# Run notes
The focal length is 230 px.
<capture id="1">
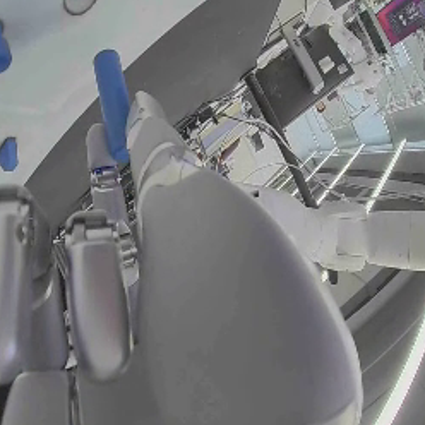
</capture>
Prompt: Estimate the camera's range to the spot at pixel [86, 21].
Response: 4.4 inches

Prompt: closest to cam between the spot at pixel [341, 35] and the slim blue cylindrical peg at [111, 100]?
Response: The slim blue cylindrical peg at [111, 100]

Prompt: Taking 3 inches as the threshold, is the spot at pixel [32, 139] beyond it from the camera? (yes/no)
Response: Yes

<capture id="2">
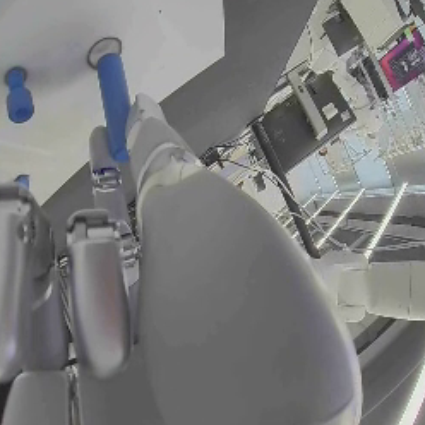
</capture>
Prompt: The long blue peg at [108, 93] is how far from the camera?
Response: 4.4 inches

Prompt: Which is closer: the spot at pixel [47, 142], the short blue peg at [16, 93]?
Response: The short blue peg at [16, 93]

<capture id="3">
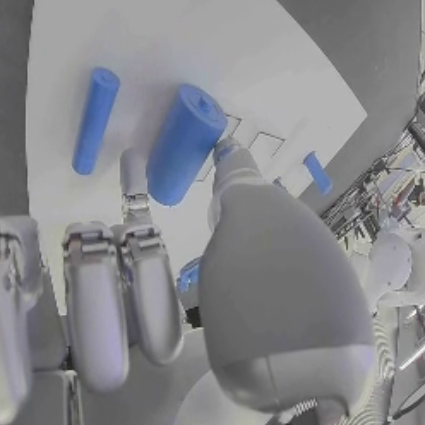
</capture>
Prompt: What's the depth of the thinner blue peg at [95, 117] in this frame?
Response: 3.9 inches

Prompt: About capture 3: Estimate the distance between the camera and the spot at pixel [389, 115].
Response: 14.3 inches

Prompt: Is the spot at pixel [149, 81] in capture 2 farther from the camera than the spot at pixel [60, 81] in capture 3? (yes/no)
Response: Yes

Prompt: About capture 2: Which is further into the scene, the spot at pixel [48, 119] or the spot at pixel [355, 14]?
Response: The spot at pixel [355, 14]

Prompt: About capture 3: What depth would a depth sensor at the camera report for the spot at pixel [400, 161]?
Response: 26.1 inches

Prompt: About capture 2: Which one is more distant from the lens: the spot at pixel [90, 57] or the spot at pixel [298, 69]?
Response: The spot at pixel [298, 69]

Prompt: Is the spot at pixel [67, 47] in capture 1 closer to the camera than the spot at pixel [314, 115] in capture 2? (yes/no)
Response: Yes

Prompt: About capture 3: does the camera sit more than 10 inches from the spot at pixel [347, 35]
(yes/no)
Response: No

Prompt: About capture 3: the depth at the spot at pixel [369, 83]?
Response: 9.3 inches

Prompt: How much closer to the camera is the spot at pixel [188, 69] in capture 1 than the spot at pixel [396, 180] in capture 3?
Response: 17.6 inches

